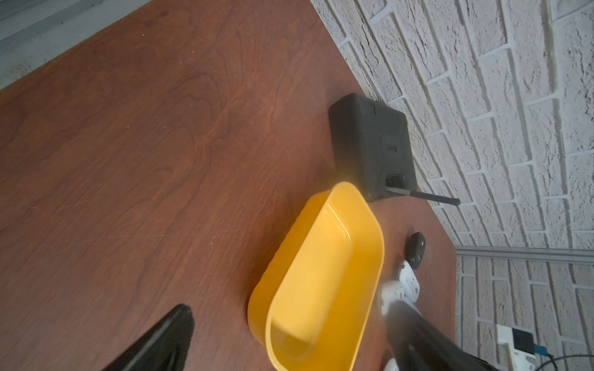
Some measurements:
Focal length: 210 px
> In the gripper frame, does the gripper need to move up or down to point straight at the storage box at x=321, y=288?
down
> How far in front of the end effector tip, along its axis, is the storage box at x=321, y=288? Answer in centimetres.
17.5
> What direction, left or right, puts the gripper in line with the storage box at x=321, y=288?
right
